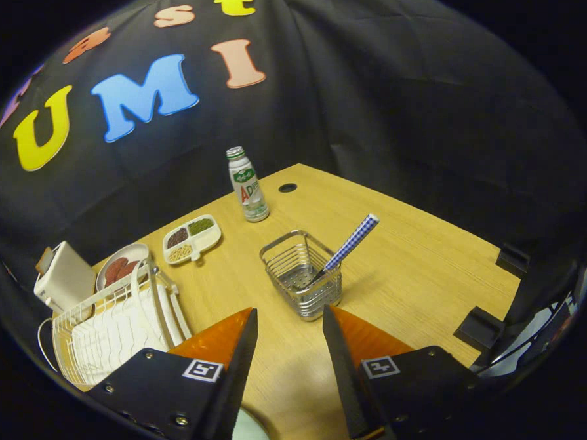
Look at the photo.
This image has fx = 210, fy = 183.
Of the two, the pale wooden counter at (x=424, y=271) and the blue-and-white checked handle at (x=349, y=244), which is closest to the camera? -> That's the blue-and-white checked handle.
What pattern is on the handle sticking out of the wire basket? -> Blue and white checks
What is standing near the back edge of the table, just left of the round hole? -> A bottle
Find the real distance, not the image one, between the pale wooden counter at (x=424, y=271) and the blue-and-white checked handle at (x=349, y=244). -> Best guess: 170 mm.
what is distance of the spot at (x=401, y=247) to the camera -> Roughly 332 mm.
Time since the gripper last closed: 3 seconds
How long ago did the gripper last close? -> 3 seconds
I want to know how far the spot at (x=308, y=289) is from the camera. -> It's roughly 218 mm from the lens.
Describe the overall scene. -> A gripper with orange and black fingers reaches over a light wooden table holding a metal basket, a divided dish of food, a bottle and a white rack with plates. Behind the table hangs a dark cloth decorated with colourful letters.
